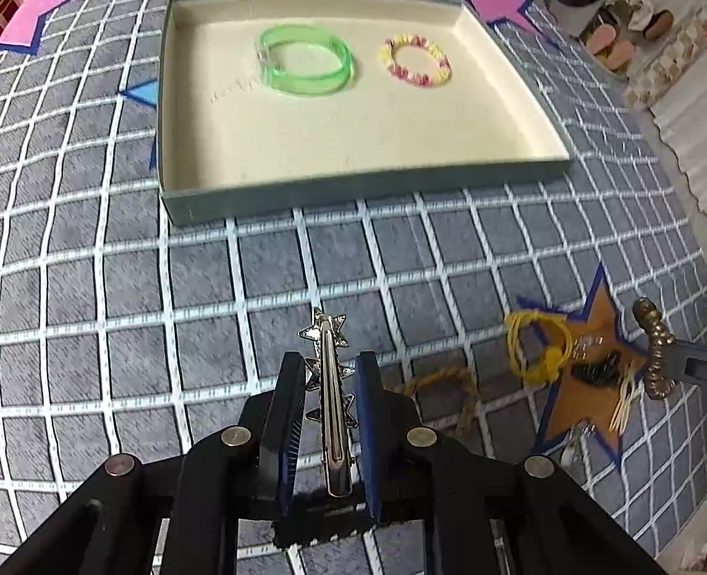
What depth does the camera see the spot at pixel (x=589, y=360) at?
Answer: The depth is 230 mm.
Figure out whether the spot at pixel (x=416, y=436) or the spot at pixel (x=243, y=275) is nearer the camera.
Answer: Looks like the spot at pixel (x=416, y=436).
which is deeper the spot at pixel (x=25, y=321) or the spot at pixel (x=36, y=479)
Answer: The spot at pixel (x=25, y=321) is deeper.
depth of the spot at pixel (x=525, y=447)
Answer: Approximately 200 mm.
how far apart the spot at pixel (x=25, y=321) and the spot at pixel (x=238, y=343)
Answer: Best guess: 131 mm.
